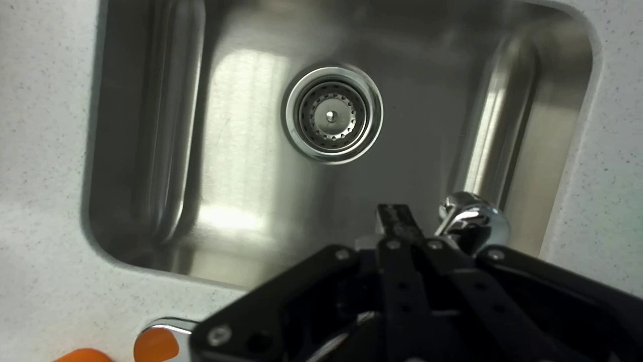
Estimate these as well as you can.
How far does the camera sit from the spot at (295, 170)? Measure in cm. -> Approximately 44.8 cm
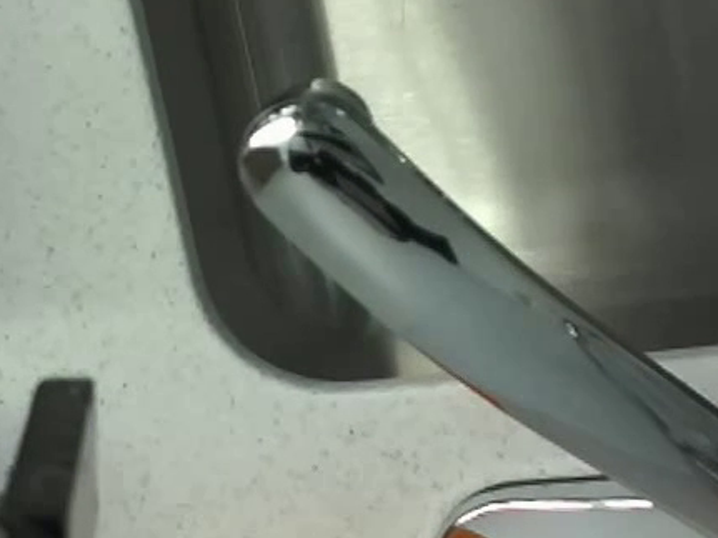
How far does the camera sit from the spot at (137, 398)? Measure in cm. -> Approximately 40.4 cm
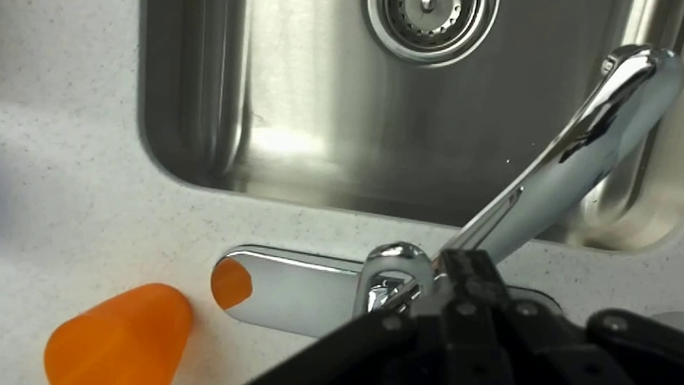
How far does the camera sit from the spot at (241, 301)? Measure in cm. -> Approximately 39.0 cm
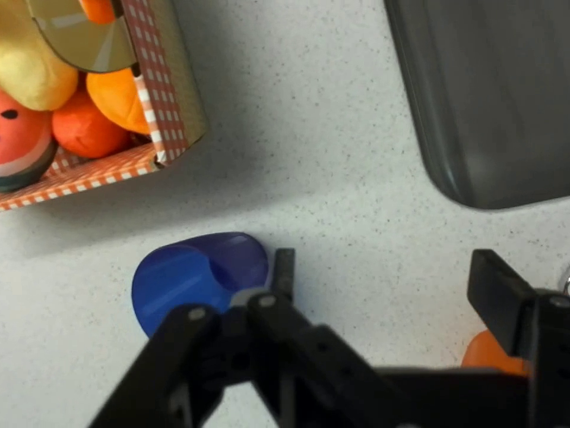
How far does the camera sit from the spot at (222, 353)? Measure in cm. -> Approximately 11.4 cm
